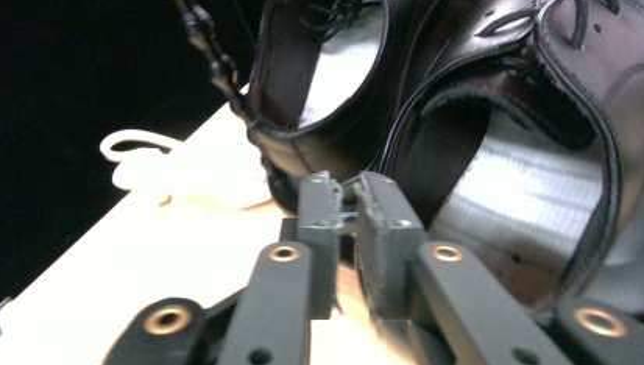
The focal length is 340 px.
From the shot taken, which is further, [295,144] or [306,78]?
[306,78]

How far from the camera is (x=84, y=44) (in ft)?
1.949

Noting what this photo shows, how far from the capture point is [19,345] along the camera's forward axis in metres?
0.361

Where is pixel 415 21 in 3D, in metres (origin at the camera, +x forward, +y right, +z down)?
(0.180, 0.050, -0.086)

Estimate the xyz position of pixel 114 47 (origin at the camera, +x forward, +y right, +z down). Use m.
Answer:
(0.630, -0.392, -0.255)

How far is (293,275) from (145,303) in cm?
36.0

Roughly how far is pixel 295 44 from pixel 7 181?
2.119ft

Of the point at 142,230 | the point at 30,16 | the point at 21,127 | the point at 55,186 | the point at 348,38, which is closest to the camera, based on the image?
the point at 348,38

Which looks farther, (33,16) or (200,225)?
(33,16)

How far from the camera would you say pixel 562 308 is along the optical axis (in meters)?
0.057

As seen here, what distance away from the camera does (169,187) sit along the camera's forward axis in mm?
463

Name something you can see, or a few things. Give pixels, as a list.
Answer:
- shoes (487, 113)

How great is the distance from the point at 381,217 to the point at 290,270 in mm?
29

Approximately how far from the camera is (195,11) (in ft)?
0.593

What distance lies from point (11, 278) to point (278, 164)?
1.693 ft

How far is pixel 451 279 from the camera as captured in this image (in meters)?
0.063

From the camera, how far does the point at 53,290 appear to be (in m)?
0.397

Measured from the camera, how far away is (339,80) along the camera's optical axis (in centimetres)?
22.5
